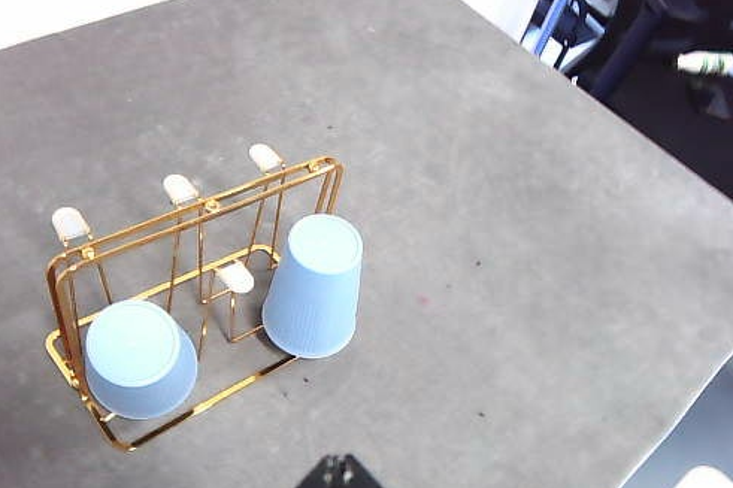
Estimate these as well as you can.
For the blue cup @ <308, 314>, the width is 6.7 centimetres.
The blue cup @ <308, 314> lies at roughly 52.9 centimetres from the camera.
